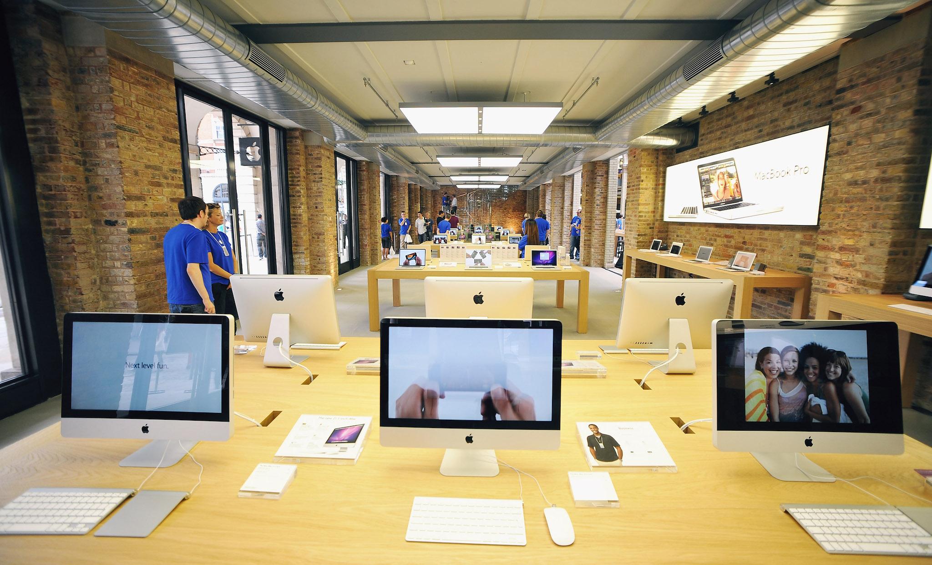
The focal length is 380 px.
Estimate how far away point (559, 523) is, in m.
1.09
